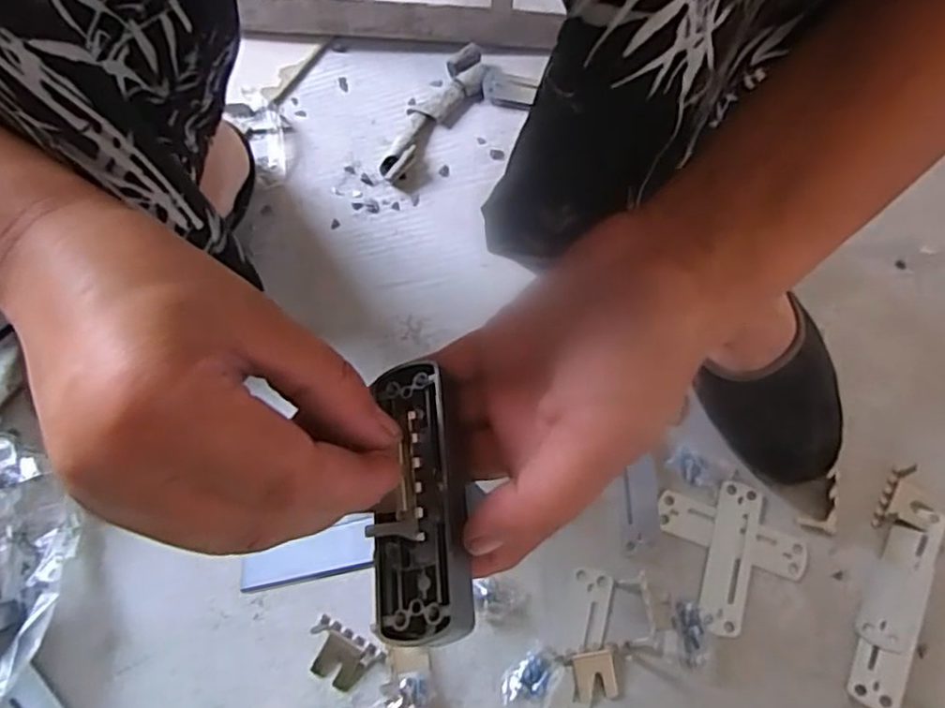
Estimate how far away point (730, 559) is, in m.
0.438
